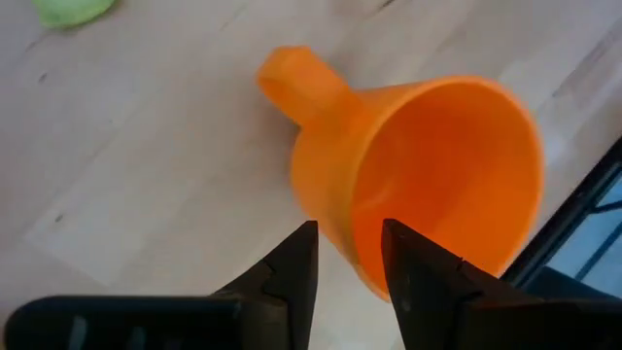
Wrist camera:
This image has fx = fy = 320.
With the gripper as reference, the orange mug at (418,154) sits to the right.
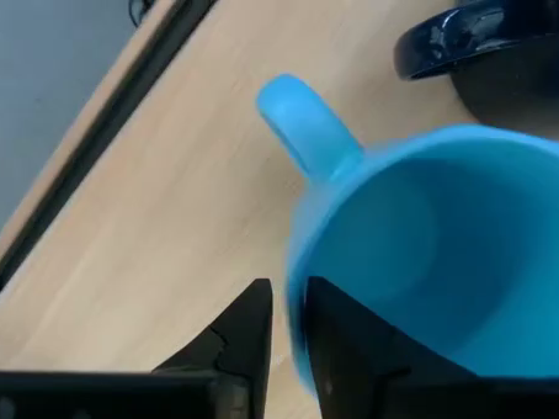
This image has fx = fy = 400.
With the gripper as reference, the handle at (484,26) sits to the right.
